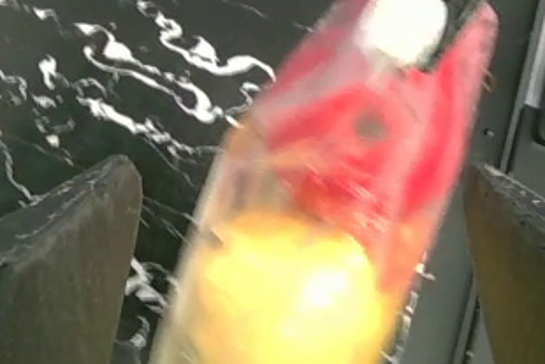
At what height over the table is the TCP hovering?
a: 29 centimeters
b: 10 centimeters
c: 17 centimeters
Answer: a
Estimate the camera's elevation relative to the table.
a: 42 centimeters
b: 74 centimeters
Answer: a
